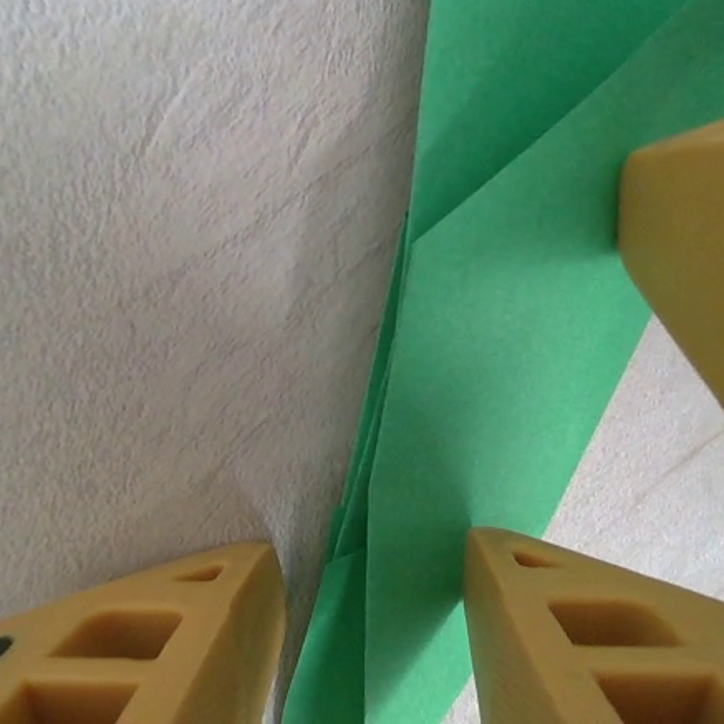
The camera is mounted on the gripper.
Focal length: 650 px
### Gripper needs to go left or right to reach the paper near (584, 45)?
Right

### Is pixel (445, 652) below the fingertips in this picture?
Yes

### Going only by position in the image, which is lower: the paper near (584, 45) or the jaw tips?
The jaw tips

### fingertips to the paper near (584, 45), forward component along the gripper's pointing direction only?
About 24 millimeters

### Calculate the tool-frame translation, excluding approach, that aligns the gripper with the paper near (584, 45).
Right by 30 millimeters, up by 68 millimeters

